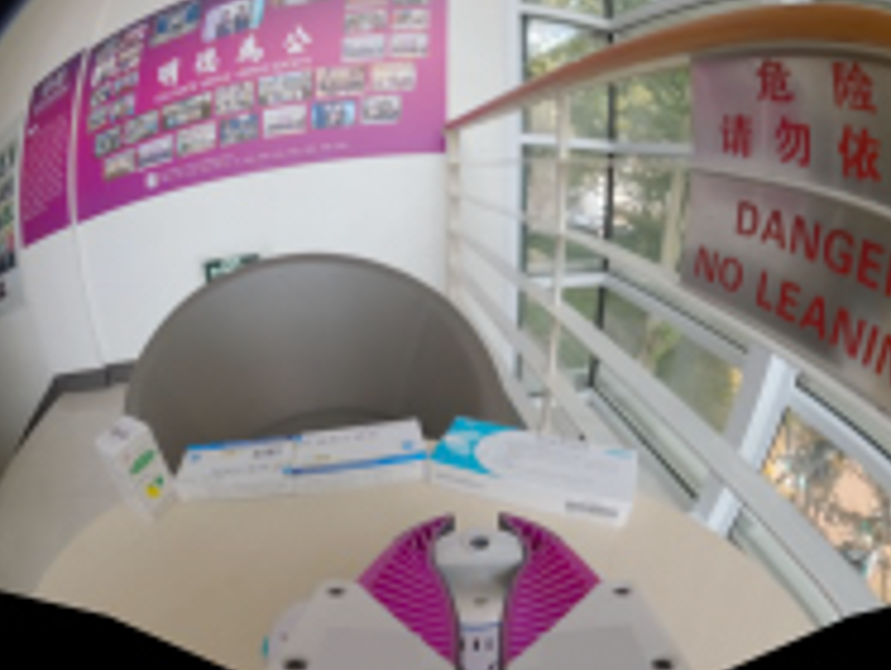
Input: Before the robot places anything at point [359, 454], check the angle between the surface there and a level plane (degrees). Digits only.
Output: 1
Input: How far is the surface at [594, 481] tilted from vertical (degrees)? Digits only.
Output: 86
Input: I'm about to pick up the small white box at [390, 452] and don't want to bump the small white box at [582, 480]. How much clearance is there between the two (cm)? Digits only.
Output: 0.8
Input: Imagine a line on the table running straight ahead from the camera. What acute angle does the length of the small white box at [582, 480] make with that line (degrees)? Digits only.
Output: 65
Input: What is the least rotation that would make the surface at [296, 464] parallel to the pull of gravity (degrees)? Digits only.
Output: 88
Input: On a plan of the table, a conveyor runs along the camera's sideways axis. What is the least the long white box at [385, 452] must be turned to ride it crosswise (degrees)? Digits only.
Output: 80
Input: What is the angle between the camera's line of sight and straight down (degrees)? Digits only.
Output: 67
